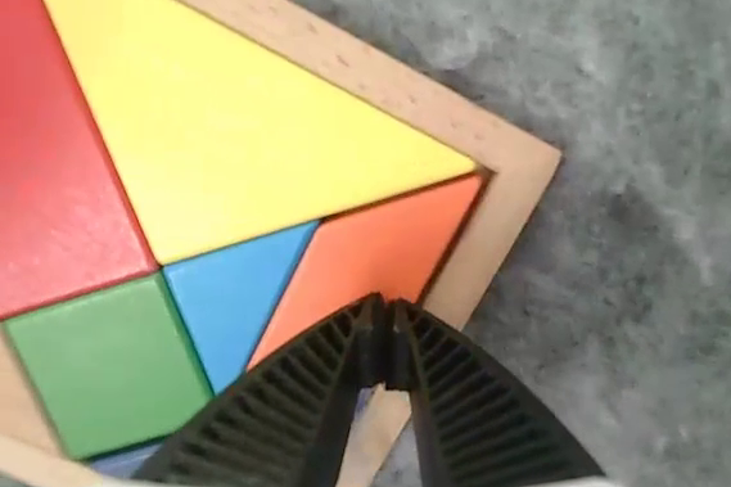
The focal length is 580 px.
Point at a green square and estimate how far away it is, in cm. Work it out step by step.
Location: (103, 377)
Endpoints: (40, 397), (186, 334)
Span in the image = sqrt((186 - 40)^2 + (397 - 334)^2) = 159 px
Real span ≈ 3.9 cm
Distance from the camera = focal length * real span / span in the image = 580 * 3.9 / 159 = 14.2 cm
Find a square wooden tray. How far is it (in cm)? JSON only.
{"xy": [508, 213], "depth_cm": 12.4}
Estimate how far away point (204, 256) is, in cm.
12.8
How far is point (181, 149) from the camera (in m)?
0.12
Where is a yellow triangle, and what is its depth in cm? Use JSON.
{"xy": [230, 130], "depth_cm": 12.1}
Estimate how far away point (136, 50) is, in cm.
11.8
